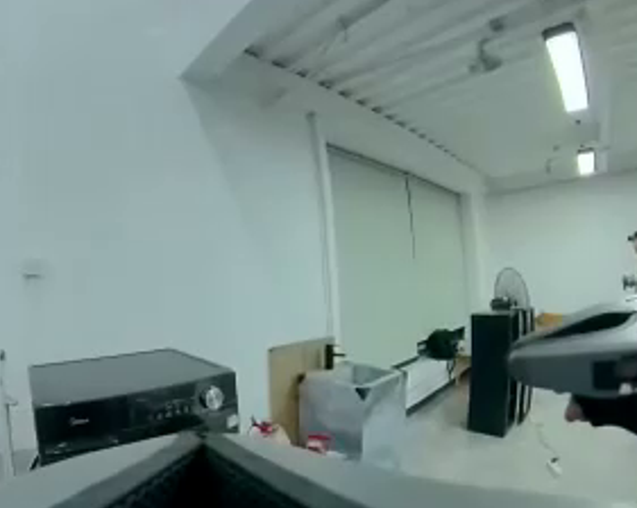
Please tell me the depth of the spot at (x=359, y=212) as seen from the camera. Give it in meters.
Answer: 3.21 m
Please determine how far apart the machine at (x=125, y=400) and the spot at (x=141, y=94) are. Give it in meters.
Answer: 1.57 m
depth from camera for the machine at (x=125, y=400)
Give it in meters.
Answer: 0.72 m
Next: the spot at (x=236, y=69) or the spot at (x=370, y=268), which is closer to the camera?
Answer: the spot at (x=236, y=69)
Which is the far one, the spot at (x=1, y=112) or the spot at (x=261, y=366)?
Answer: the spot at (x=261, y=366)
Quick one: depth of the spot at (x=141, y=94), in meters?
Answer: 1.56 m
